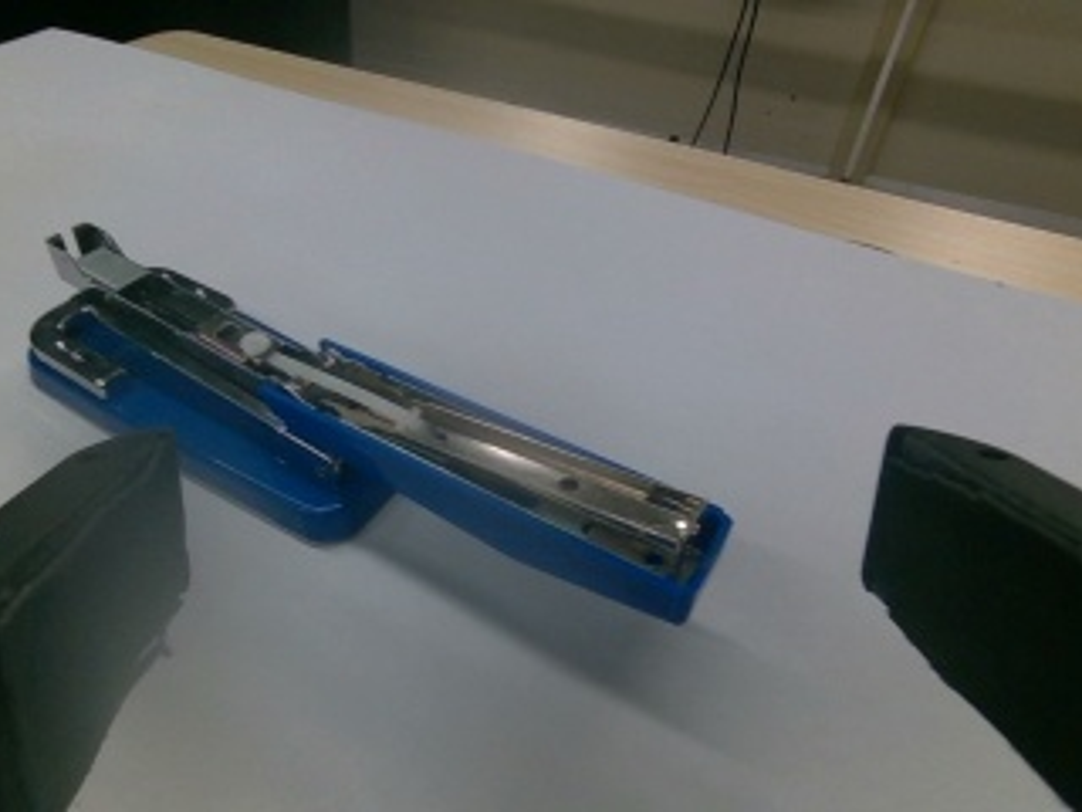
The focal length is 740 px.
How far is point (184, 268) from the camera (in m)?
0.28
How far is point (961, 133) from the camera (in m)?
1.18
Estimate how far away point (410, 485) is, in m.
0.17
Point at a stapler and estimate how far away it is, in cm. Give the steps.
Location: (370, 448)
Opposite edges: (317, 544), (395, 371)
Apparent size = √((395 - 317)² + (544 - 371)²) = 190 px
Actual size ≈ 4.8 cm
Depth = focal length × actual size / apparent size = 740 × 4.8 / 190 = 18.7 cm
